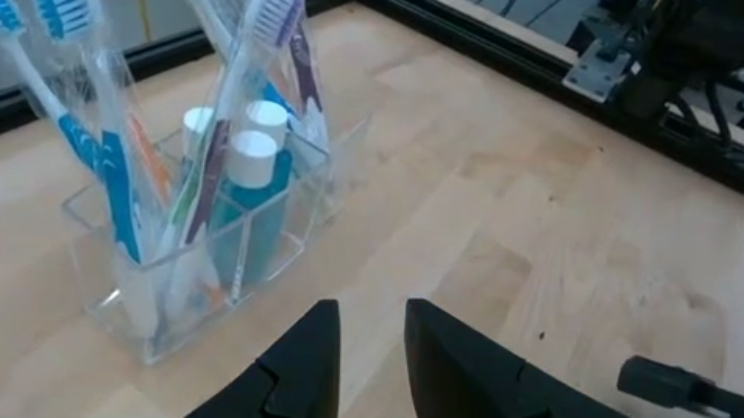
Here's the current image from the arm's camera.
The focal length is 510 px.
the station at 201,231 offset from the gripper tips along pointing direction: 12.1 cm
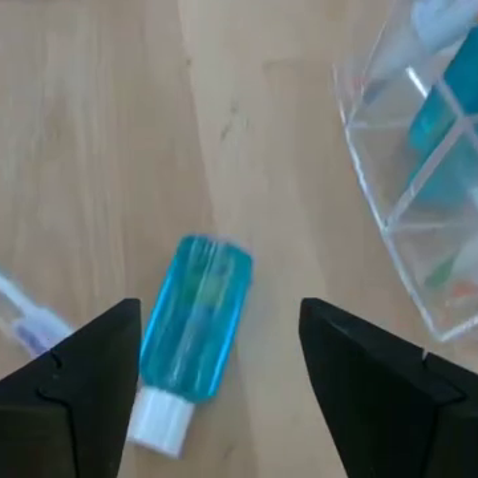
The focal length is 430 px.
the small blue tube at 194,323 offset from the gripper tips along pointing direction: 5.7 cm
